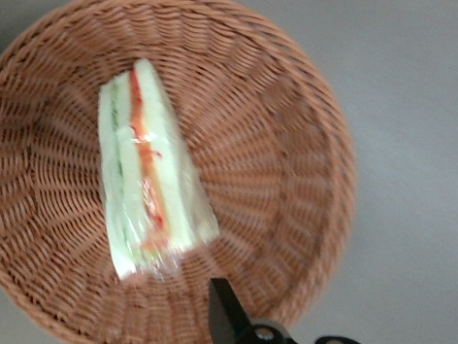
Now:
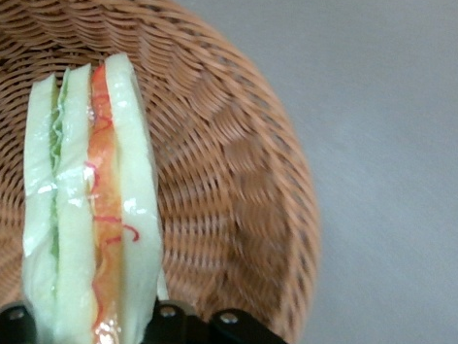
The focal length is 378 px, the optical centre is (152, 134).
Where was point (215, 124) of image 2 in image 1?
[251, 78]
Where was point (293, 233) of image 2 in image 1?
[330, 139]
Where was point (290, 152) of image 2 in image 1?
[314, 79]
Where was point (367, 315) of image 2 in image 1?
[405, 206]
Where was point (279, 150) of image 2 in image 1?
[306, 79]
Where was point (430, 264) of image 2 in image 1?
[445, 152]
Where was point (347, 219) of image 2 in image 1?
[370, 131]
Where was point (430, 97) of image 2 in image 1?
[411, 21]
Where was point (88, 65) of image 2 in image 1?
moved
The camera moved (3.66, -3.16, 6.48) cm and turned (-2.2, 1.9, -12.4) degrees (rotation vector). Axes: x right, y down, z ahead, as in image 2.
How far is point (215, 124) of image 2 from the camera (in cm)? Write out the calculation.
Match in image 1: (251, 78)
Lens distortion: small
Corrected for the turn = (251, 78) rotated by (2.2, -1.9, 12.4) degrees = (250, 85)
Disparity in y = 85 - 124 = -39 px
Pixels from centre = 85 - 134 = -49 px
Depth = (focal length * move down - pixels from centre * move ahead) / disparity = (378 * (-3.16) - (-49) * 6.48) / (-39) = (-1194.48 - (-317.52)) / (-39) = -876.96 / (-39) = 22.5 cm
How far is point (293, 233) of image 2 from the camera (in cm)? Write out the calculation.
Match in image 1: (330, 139)
Lens distortion: small
Corrected for the turn = (330, 139) rotated by (2.2, -1.9, 12.4) degrees = (311, 161)
Disparity in y = 161 - 233 = -72 px
Pixels from centre = 161 - 134 = 27 px
Depth = (focal length * move down - pixels from centre * move ahead) / disparity = (378 * (-3.16) - 27 * 6.48) / (-72) = (-1194.48 - 174.96) / (-72) = -1369.44 / (-72) = 19.0 cm
